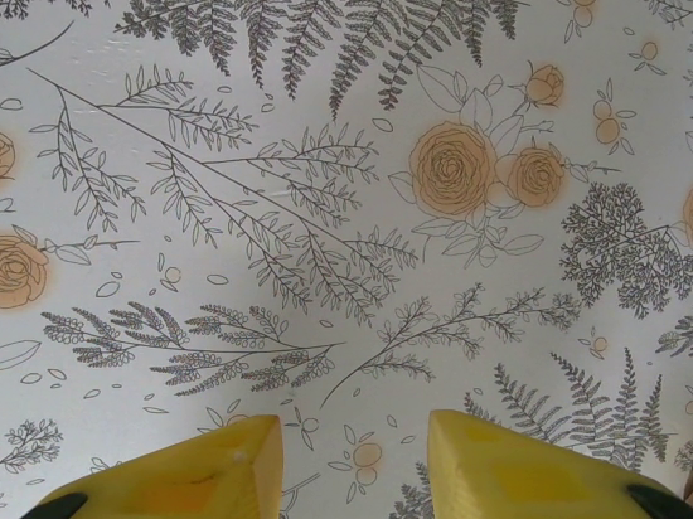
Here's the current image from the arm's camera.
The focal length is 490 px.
depth excess of the spot at (639, 286) over the spot at (282, 18): 5.7cm
the spot at (382, 352) depth beyond the spot at (135, 200): 3.2cm
the spot at (478, 285) farther than the spot at (68, 340) by: 3.9cm
distance from camera to the spot at (174, 86): 17.8cm
